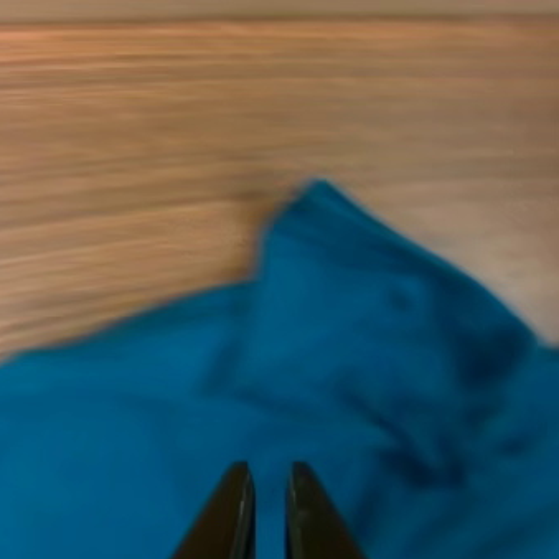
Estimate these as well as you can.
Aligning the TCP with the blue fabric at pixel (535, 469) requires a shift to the right.
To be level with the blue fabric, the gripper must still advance 0.15 metres.
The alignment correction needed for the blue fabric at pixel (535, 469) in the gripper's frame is 0.14 metres to the right and 0.14 metres down.
